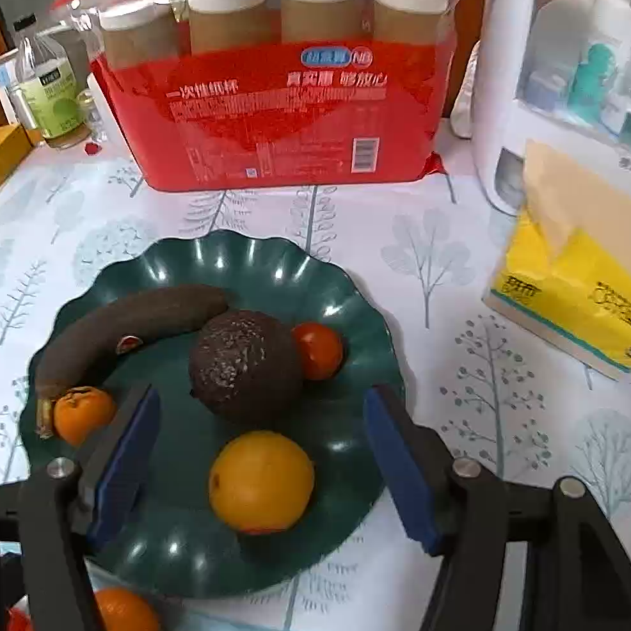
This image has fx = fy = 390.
Moving a pointer rightward across the image, is the blackened banana reached after the dark avocado? Format: JSON
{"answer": "no"}
Between saying the yellow tissue pack is on the photo's right and saying it is on the photo's left, which is the mistake, the second or the first? Format: JSON
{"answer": "the second"}
In a swap of the blackened banana and the dark avocado, is the blackened banana's trip across the image toward the right or left? Format: JSON
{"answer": "right"}
If the mandarin at pixel (x=82, y=412) were nudged slightly to the right in the image, would the gap between it and the tomato at pixel (x=317, y=349) in the photo shrink? Format: JSON
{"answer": "yes"}
If I put my fingers on the right side of the tomato at pixel (x=317, y=349), from the camera's view, are they between the tomato at pixel (x=317, y=349) and the mandarin at pixel (x=82, y=412)? Format: JSON
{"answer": "no"}
